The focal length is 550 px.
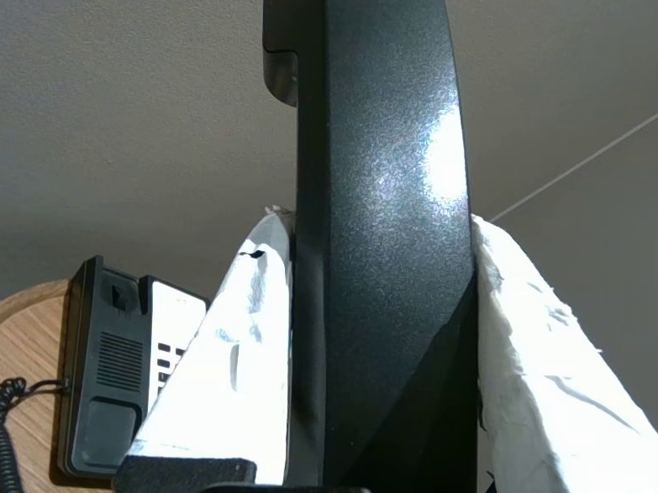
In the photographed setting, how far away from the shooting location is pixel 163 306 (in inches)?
22.42

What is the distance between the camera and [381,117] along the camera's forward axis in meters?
0.11

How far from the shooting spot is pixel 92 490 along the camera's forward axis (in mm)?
458

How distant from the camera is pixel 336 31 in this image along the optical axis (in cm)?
11.0

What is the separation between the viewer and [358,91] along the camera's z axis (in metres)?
0.11
